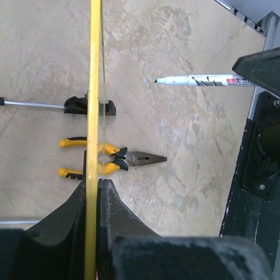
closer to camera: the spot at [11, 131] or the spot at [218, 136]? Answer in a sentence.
It's the spot at [11, 131].
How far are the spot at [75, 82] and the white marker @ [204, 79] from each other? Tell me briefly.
Somewhere around 199 millimeters.
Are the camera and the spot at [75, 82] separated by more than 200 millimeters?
yes
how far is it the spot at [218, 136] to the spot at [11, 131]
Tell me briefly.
Somewhere around 330 millimeters.
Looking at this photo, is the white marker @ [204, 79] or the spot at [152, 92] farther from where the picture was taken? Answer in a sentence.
I'd go with the spot at [152, 92].
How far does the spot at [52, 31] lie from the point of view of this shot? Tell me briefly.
Roughly 358 millimeters.
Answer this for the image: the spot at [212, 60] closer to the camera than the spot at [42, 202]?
no
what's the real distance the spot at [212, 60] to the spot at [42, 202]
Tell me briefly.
roughly 384 millimeters
